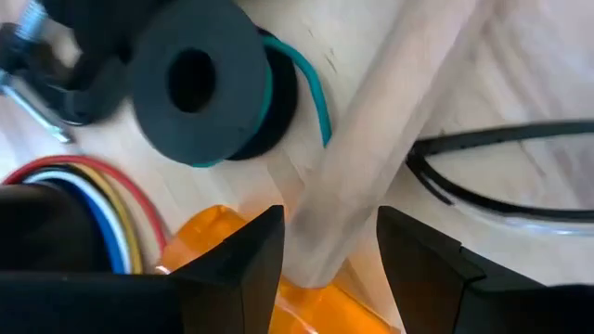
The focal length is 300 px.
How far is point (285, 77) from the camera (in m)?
0.145
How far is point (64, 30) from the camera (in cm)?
18.1
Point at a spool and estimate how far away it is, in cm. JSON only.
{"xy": [215, 82], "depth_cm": 11.9}
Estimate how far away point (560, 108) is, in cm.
11.5
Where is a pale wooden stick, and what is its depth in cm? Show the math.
Pixel: (438, 24)
Endpoints: (347, 115), (407, 148)
Apparent span = sqrt((407 - 347)^2 + (148 - 115)^2) = 68 px
True span ≈ 2.4 cm
Distance from the camera = focal length * true span / apparent span = 300 * 2.4 / 68 = 10.6 cm
